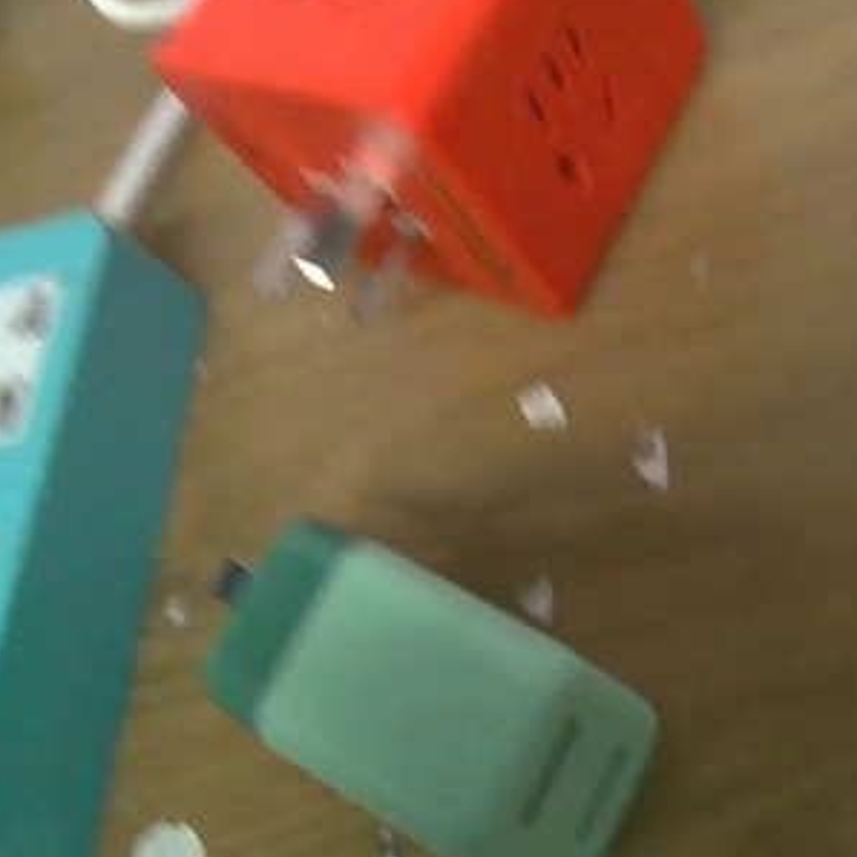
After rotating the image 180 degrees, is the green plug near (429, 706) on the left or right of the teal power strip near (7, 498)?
left
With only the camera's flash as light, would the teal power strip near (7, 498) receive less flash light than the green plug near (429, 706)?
yes
